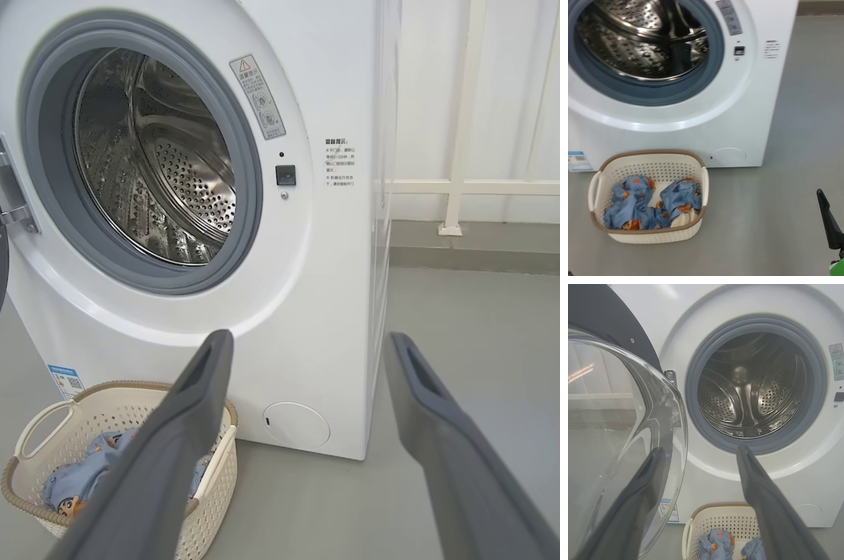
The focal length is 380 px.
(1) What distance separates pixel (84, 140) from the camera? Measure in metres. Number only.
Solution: 0.527
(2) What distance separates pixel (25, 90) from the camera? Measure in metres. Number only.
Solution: 0.450
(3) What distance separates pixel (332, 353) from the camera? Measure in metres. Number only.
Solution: 0.490
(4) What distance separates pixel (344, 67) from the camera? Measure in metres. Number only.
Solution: 0.332
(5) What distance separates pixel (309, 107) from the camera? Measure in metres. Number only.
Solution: 0.358
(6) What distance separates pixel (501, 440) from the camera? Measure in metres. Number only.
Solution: 0.605
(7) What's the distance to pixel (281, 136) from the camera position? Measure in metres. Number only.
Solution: 0.393
